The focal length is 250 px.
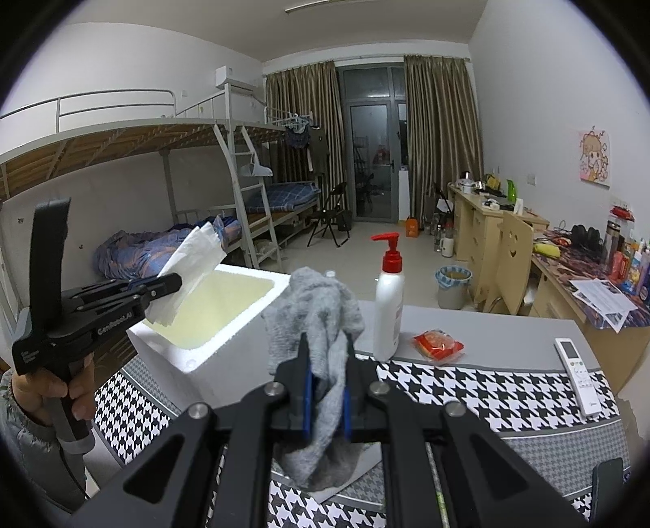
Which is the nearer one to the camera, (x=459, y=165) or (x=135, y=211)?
(x=135, y=211)

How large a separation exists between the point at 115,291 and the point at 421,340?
16.95 inches

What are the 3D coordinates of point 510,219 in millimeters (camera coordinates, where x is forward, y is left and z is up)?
(921, -877, 269)

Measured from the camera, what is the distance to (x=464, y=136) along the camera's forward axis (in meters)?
2.763

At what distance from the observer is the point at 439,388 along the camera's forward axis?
0.313 m

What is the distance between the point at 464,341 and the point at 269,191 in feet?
11.617

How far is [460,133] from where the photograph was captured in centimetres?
276.2

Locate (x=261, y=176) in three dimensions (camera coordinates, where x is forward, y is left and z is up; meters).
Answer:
(2.028, 0.562, 0.881)

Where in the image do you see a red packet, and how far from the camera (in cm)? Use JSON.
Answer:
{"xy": [436, 342], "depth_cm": 37.1}

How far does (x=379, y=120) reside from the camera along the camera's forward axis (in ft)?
10.686

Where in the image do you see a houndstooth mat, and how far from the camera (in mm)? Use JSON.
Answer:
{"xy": [466, 390], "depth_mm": 298}

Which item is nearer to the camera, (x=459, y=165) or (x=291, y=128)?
(x=291, y=128)

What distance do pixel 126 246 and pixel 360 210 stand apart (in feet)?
11.257

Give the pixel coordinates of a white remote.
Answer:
[576,375]

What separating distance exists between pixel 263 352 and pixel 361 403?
0.667 ft

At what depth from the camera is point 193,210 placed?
2226 mm

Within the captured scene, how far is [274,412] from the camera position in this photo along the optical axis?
0.236ft

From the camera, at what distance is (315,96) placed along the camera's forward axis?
316.8 centimetres

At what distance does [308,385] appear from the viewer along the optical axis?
82 millimetres

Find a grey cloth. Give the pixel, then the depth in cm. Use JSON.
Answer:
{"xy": [320, 317], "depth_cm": 12.1}

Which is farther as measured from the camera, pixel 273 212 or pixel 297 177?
pixel 297 177
